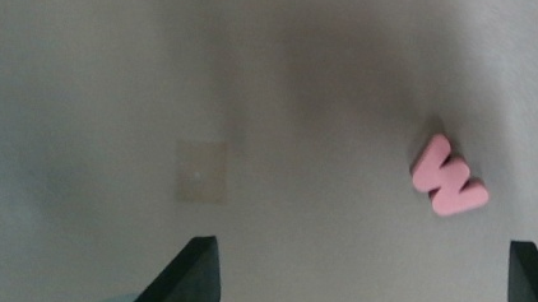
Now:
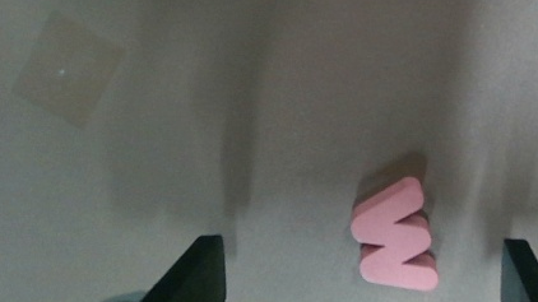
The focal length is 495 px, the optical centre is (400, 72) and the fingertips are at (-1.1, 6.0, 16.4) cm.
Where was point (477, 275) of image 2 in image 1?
[515, 178]
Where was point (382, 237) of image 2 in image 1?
[436, 180]
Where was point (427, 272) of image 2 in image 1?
[479, 190]
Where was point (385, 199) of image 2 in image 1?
[426, 155]
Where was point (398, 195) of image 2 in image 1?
[433, 150]
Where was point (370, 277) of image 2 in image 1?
[442, 210]
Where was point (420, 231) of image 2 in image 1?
[460, 166]
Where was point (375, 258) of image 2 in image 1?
[439, 196]
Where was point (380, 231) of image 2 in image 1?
[433, 176]
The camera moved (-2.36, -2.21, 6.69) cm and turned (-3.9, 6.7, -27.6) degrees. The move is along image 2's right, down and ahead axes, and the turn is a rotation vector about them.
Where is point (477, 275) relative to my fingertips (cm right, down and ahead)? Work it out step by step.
Match in image 1: (515, 178)
Lens distortion: small
Without the rotation = (515, 178) rotated by (3.9, -6.7, 27.6) degrees = (404, 170)
Parallax in y = 170 - 275 = -105 px
Pixels from centre = 170 - 72 = 98 px
Depth = (focal length * move down - pixels from centre * move ahead) / parallax = (495 * (-2.21) - 98 * 6.69) / (-105) = (-1093.95 - 655.62) / (-105) = -1749.57 / (-105) = 16.7 cm
Right of the camera = (x - centre x) * depth / focal length = (477 - 400) * 16.7 / 495 = 2.6 cm
Down from the camera = (y - centre y) * depth / focal length = (275 - 72) * 16.7 / 495 = 6.8 cm
Offset = (right, down, depth) - fingertips = (2.6, 6.8, 16.7) - (-1.1, 6.0, 16.4) = (3.7, 0.8, 0.3) cm
Is that point where the fingertips would close? maybe
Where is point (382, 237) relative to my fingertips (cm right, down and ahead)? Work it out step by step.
Match in image 1: (436, 180)
Lens distortion: small
Without the rotation = (436, 180) rotated by (3.9, -6.7, 27.6) degrees = (334, 137)
Parallax in y = 137 - 237 = -100 px
Pixels from centre = 137 - 72 = 65 px
Depth = (focal length * move down - pixels from centre * move ahead) / parallax = (495 * (-2.21) - 65 * 6.69) / (-100) = (-1093.95 - 434.85) / (-100) = -1528.8 / (-100) = 15.3 cm
Right of the camera = (x - centre x) * depth / focal length = (382 - 400) * 15.3 / 495 = -0.6 cm
Down from the camera = (y - centre y) * depth / focal length = (237 - 72) * 15.3 / 495 = 5.1 cm
Offset = (right, down, depth) - fingertips = (-0.6, 5.1, 15.3) - (-1.1, 6.0, 16.4) = (0.5, -0.9, -1.1) cm
Is that point where the fingertips would close? yes
